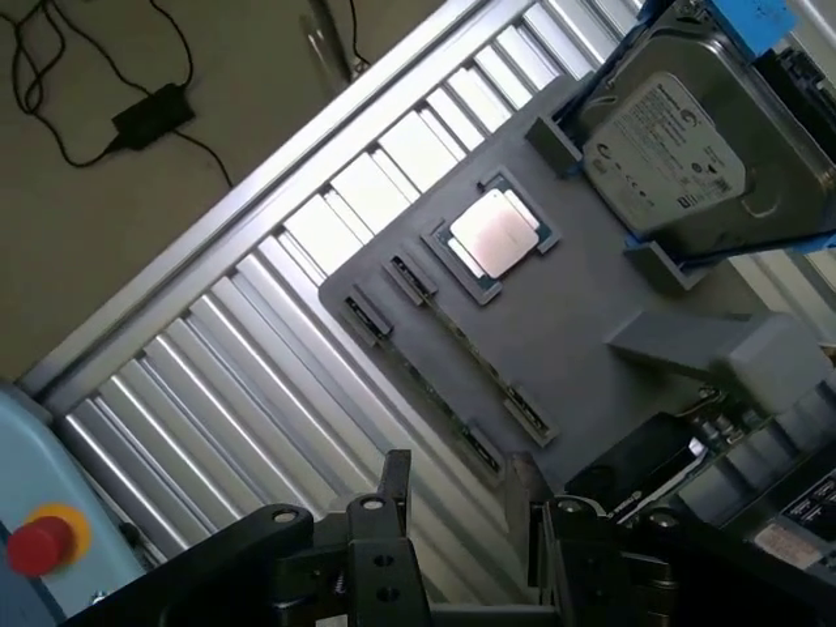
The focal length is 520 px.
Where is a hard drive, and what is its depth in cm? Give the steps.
Pixel: (703, 162)
Edge pixels: (626, 43), (784, 243)
Size in pixels = sqrt((784 - 626)^2 + (243 - 43)^2) = 255 px
Physical size ≈ 10.3 cm
Distance from the camera = focal length * physical size / size in pixels = 520 * 10.3 / 255 = 21.0 cm
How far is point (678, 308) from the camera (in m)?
0.316
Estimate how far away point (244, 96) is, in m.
1.155
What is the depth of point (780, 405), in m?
0.180
